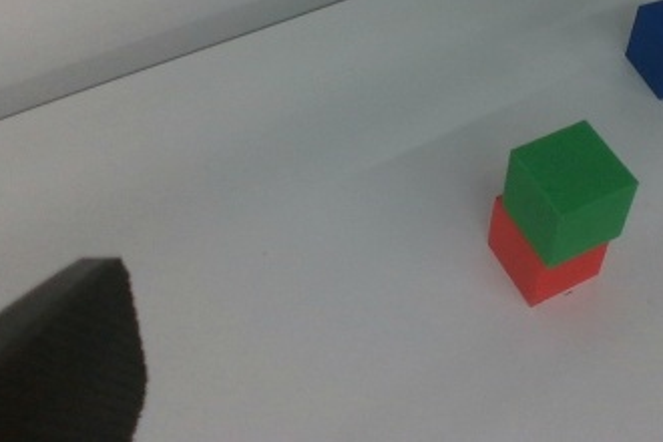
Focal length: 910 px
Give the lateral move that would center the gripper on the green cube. right 5.7 centimetres
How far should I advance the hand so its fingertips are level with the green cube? 31.7 centimetres
